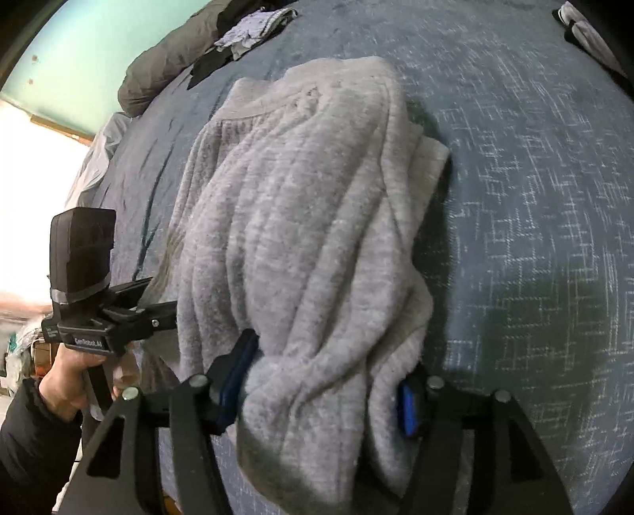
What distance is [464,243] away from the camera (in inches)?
4.28

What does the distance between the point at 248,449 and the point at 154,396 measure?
1.61 inches

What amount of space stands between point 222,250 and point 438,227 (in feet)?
0.36

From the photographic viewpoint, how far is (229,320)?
0.373ft

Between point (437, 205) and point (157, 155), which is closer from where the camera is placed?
point (437, 205)

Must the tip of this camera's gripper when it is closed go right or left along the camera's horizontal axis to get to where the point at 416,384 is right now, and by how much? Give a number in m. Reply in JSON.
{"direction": "right", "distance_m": 0.034}

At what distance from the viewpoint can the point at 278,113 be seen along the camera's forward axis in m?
0.12

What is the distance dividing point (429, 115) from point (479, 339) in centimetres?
15.0

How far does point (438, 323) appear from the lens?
107 mm

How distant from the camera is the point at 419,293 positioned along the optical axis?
3.83 inches

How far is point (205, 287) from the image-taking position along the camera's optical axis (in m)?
0.11

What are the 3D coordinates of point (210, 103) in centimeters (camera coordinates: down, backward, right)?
(-29.7, -32.5, -18.9)

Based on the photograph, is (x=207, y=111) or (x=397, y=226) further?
(x=207, y=111)

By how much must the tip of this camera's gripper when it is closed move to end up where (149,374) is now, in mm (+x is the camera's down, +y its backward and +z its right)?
(87, -93, -202)

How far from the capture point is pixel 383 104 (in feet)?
0.32

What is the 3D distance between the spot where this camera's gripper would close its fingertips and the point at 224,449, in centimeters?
13.0

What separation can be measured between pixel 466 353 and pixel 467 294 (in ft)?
0.09

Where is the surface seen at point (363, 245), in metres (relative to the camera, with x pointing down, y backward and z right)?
(-0.010, -0.089, 0.017)

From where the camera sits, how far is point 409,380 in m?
0.08

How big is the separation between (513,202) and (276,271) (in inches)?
5.02

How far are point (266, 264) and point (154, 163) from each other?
1.566 feet

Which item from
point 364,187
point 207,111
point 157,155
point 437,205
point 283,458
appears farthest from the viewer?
point 157,155

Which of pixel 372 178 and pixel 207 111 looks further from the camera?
pixel 207 111

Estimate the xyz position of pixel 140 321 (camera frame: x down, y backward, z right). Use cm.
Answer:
(3.2, -12.2, -11.2)

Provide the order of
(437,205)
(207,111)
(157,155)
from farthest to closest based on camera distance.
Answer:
(157,155), (207,111), (437,205)

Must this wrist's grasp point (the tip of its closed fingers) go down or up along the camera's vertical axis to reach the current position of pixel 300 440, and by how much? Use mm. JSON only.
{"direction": "down", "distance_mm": 24}

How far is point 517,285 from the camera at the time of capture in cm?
8.8
